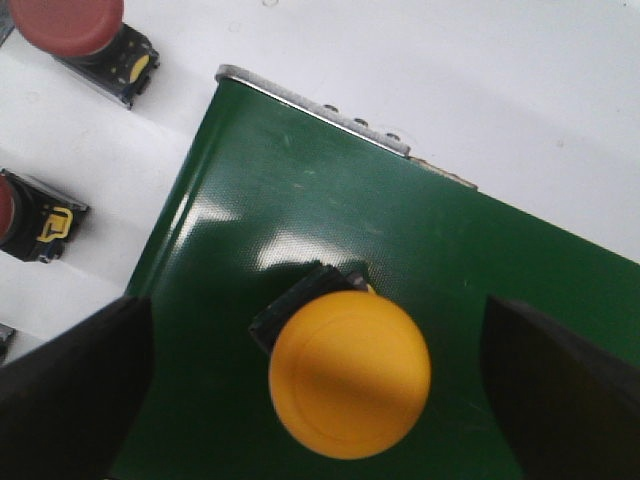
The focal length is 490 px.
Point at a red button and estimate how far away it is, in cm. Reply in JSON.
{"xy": [63, 27], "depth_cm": 17.1}
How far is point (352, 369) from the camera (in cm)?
11.1
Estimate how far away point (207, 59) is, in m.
0.252
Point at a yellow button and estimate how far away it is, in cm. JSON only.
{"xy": [350, 369], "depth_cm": 11.1}
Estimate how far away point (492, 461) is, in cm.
19.3
